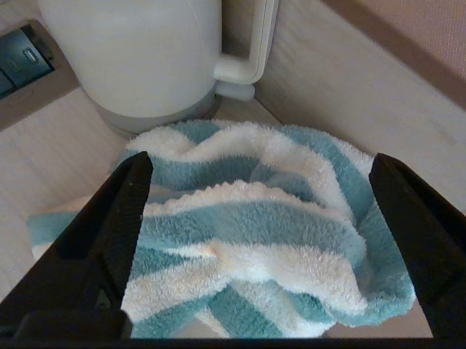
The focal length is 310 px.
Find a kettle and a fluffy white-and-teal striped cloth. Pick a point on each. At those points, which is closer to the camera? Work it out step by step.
Kettle: pixel (141, 45), depth ≈ 22.9 cm
Fluffy white-and-teal striped cloth: pixel (268, 258), depth ≈ 18.8 cm
Depths: 18.8 < 22.9
Closer to the camera: fluffy white-and-teal striped cloth
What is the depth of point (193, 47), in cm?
25.5
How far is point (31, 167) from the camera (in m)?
0.324
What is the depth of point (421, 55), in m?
0.193
